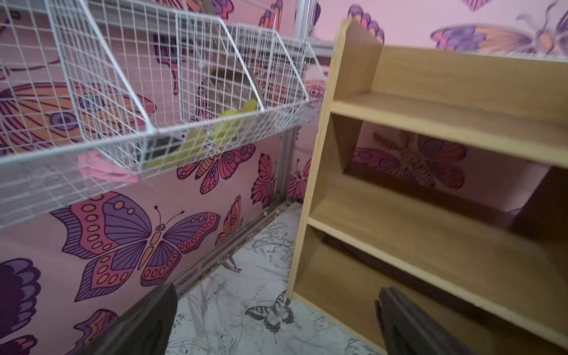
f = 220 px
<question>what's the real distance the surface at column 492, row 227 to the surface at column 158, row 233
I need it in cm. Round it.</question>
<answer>56</answer>
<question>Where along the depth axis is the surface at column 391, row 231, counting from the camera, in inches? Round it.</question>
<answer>12</answer>
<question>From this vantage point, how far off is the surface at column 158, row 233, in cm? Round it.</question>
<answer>38</answer>
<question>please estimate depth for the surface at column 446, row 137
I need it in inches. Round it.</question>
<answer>8</answer>
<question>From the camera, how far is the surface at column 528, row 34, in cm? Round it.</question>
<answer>36</answer>
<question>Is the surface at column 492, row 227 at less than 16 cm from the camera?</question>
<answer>No</answer>
